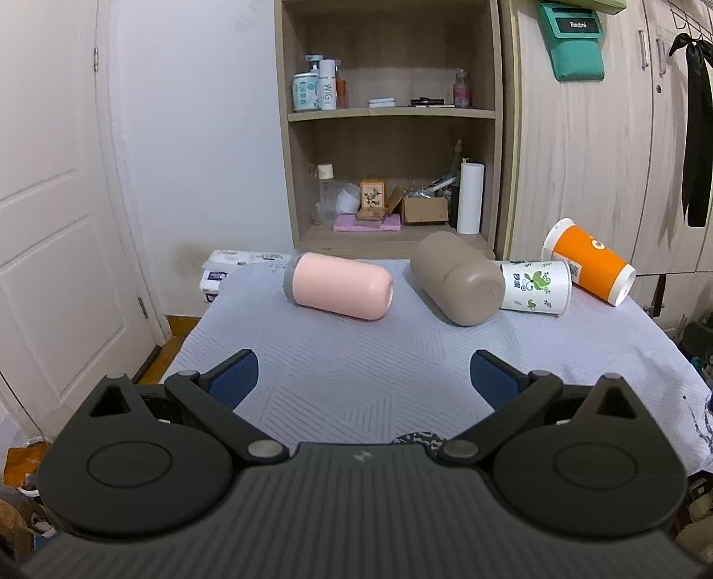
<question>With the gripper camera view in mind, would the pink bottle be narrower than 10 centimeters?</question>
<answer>Yes</answer>
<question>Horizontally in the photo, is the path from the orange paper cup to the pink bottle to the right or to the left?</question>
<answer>Left</answer>
